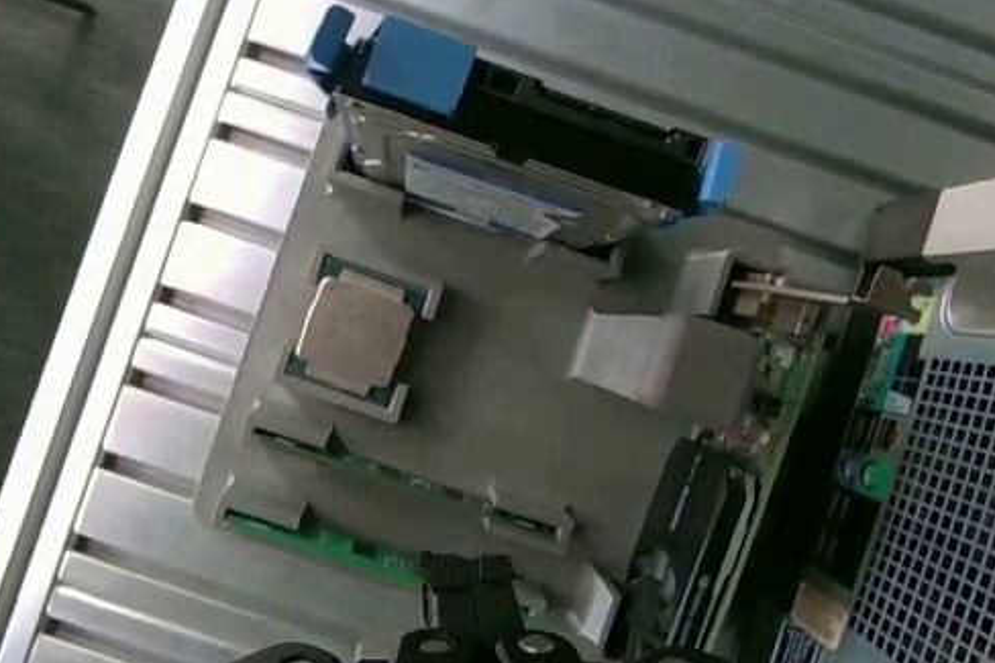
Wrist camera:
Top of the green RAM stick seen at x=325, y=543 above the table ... 1.2 inches.
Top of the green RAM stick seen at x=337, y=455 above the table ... 1.4 inches.
